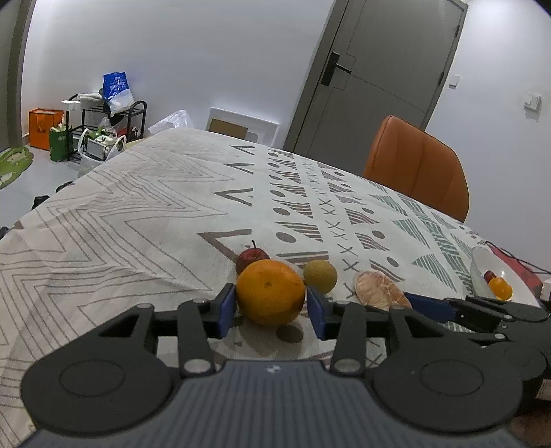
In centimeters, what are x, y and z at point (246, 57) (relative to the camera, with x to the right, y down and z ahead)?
(-16.7, -106.3, 131.2)

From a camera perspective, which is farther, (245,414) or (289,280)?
(289,280)

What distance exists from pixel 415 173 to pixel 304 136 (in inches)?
39.10

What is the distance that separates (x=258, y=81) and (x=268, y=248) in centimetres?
151.9

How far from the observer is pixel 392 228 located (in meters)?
0.322

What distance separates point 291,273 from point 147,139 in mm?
329

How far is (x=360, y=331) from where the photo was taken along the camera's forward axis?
0.078 m

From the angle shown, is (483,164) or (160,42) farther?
(160,42)

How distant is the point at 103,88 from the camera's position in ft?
3.886

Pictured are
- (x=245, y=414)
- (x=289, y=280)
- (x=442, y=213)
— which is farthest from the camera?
(x=442, y=213)

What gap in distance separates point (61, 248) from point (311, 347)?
0.628 feet

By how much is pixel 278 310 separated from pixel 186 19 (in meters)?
1.796

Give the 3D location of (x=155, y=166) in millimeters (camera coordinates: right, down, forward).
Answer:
(-141, -76, 278)

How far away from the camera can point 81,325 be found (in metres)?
0.108

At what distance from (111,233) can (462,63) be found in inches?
77.55

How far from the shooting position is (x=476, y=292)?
9.84 inches

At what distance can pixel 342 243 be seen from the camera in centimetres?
25.3

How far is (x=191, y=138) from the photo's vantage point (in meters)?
0.391

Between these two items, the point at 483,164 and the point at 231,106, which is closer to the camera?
the point at 483,164

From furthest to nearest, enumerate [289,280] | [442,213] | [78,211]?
[442,213] → [78,211] → [289,280]

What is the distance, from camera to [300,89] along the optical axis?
1.423 m

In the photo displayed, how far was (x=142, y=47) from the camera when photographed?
4.024ft

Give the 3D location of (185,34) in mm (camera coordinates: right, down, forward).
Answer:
(-560, -1241, 1207)
